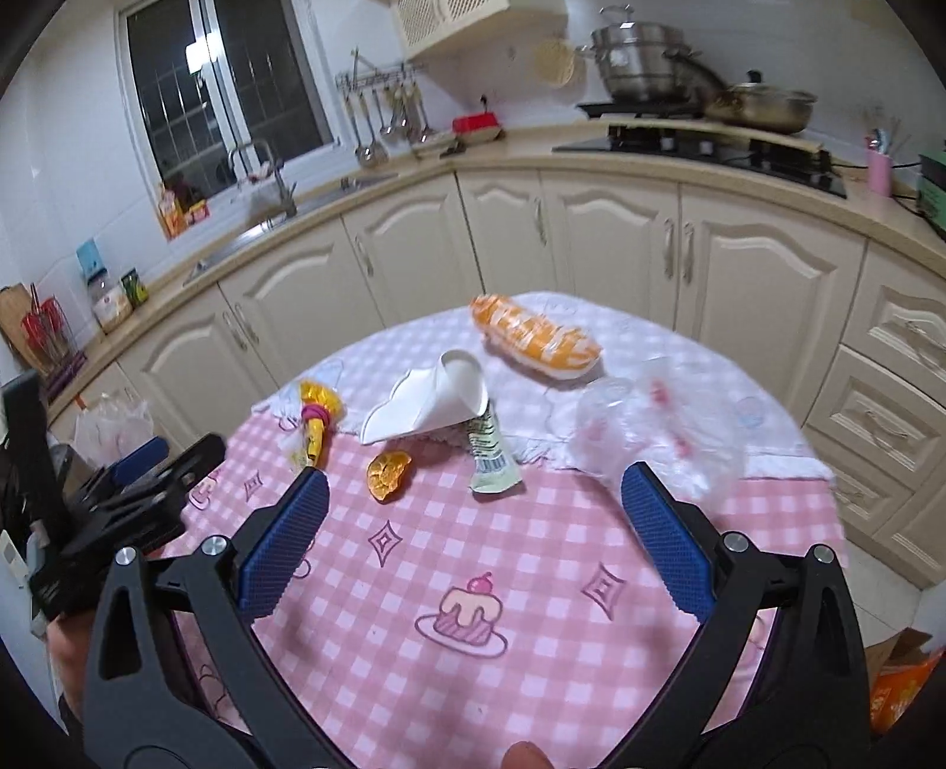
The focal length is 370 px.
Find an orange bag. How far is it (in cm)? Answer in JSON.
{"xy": [563, 354], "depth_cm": 27.6}
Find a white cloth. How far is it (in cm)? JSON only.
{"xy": [533, 407], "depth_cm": 28.2}
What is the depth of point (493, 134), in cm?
147.2
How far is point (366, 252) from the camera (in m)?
1.076
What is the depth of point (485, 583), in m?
0.184
